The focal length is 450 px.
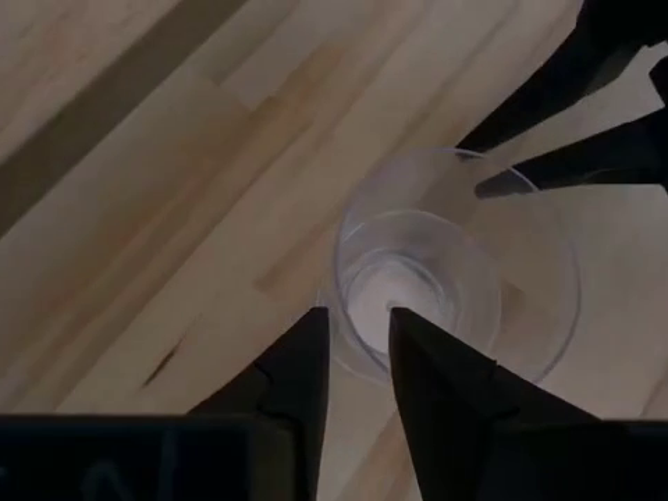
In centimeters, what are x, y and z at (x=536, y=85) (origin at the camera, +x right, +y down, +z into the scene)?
(7.1, -5.8, 16.1)

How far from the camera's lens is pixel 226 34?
0.232 meters

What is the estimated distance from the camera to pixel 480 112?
0.784ft

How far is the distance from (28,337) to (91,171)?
0.077m

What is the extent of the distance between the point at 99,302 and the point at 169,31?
0.463 ft

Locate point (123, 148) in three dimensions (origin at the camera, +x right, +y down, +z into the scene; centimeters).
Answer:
(-10.0, -4.8, 21.0)

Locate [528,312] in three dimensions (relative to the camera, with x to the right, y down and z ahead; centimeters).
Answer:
(9.1, 2.9, 21.3)

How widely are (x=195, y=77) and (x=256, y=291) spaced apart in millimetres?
113

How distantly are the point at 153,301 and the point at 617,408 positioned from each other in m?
0.215

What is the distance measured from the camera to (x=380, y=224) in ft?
0.682

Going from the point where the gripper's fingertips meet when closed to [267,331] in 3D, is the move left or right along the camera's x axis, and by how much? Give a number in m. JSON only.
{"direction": "left", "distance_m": 0.036}

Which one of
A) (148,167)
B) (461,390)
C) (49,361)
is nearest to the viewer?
(461,390)

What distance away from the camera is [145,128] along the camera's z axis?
214 millimetres

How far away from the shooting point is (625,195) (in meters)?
0.237

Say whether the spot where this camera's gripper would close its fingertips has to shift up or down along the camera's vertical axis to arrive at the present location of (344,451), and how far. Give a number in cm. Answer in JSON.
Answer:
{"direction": "down", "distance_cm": 6.4}

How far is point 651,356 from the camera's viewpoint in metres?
0.215

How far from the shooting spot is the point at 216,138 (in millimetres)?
217

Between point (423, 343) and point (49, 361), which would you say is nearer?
point (423, 343)

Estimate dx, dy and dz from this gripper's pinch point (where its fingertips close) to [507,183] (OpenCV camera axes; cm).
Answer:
(5.7, -4.5, 5.9)

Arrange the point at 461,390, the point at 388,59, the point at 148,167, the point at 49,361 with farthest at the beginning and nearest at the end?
the point at 388,59 > the point at 148,167 > the point at 49,361 > the point at 461,390

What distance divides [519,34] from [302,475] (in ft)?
0.878

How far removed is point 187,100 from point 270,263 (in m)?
0.092

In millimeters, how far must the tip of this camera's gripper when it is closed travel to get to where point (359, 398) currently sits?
95

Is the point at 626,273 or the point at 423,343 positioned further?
the point at 626,273

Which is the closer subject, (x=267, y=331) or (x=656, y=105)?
(x=267, y=331)

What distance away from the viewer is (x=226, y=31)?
23.3cm

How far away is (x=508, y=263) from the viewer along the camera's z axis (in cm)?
21.9
